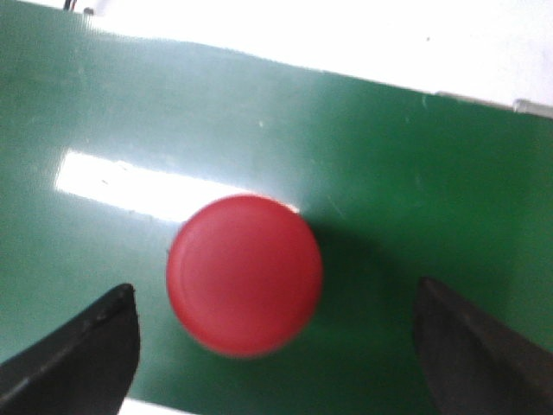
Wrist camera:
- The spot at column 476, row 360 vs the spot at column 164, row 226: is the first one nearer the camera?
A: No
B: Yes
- B
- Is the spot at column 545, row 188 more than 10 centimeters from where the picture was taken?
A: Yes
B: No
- A
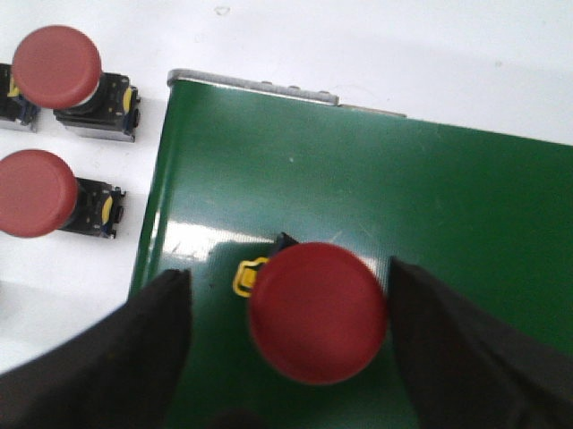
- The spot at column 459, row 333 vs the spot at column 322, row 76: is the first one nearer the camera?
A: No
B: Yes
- B
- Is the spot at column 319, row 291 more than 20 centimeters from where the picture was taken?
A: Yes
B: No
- B
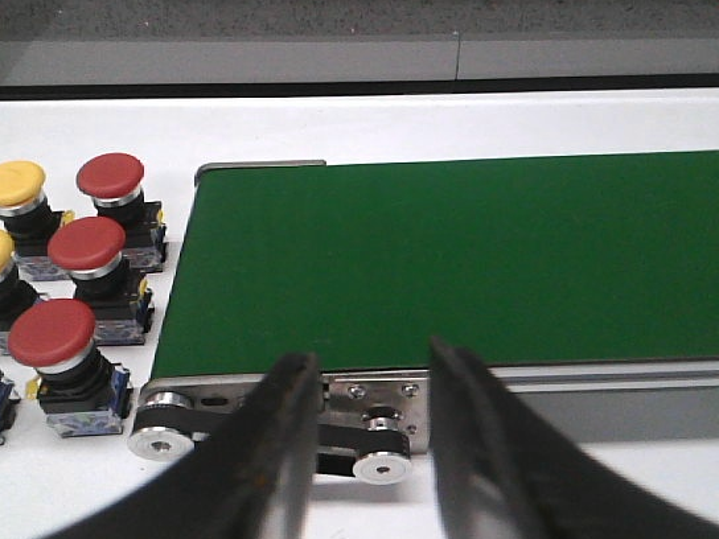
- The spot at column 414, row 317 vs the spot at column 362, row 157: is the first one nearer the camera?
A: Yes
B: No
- A
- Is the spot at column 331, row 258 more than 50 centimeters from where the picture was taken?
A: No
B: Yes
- A
